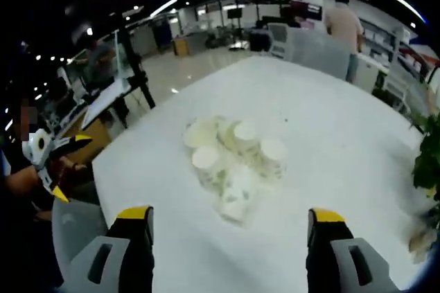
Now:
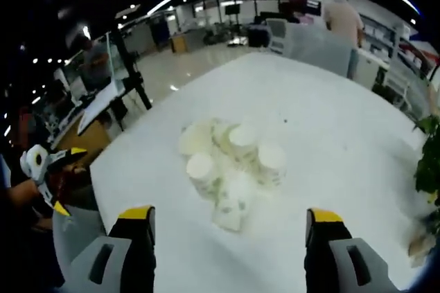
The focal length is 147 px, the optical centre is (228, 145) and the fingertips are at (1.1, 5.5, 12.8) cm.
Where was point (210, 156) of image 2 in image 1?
[215, 149]
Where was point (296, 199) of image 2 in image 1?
[297, 193]
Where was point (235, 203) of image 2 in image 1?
[240, 194]
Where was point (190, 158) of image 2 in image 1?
[195, 151]
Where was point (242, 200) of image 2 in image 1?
[246, 190]
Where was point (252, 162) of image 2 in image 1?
[255, 156]
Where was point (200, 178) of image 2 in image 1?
[205, 169]
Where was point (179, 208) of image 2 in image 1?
[182, 201]
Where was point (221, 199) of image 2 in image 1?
[225, 189]
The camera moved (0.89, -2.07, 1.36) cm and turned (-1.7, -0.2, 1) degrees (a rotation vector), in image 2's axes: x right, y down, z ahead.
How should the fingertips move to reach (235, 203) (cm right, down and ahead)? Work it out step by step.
Same point in image 1: (240, 194)
Lens distortion: too large to triangulate
Depth by eye ≈ 22.5 cm
Right of the camera ≈ 1.2 cm
Down from the camera ≈ 9.6 cm
Offset = (right, down, depth) - fingertips = (1.2, 9.6, 22.5) - (1.1, 5.5, 12.8) = (0.1, 4.1, 9.7) cm
Between the fingers? no
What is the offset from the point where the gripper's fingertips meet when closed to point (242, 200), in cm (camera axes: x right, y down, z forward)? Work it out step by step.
Same point in image 1: (246, 190)
Lens distortion: small
Corrected for the turn = (246, 190) rotated by (1.7, 0.2, -1) degrees = (247, 185)
Parallax in y = 185 - 200 = -15 px
Pixels from centre = 185 - 145 = 40 px
Depth = (focal length * move down - pixels from centre * move ahead) / parallax = (147 * (-2.07) - 40 * 1.36) / (-15) = (-304.29 - 54.4) / (-15) = -358.69 / (-15) = 23.9 cm
Right of the camera ≈ 2.3 cm
Down from the camera ≈ 9.5 cm
Offset = (right, down, depth) - fingertips = (2.3, 9.5, 23.9) - (1.1, 5.5, 12.8) = (1.2, 4.0, 11.1) cm
Between the fingers? no
